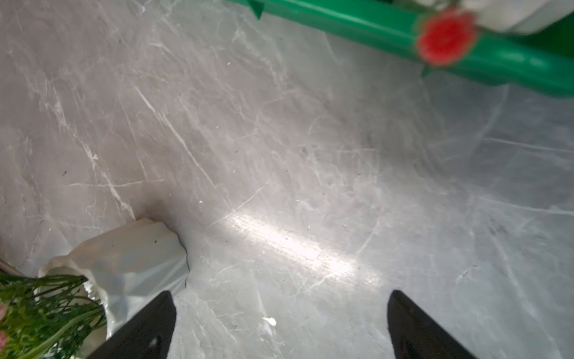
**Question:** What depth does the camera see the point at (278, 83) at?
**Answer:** around 0.186 meters

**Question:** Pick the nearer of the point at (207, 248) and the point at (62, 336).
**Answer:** the point at (62, 336)

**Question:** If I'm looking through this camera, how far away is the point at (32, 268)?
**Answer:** around 0.300 meters

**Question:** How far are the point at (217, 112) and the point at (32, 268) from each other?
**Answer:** around 0.349 meters

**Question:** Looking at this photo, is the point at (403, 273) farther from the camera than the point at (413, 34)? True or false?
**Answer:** true

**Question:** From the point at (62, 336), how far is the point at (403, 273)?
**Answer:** around 0.244 meters

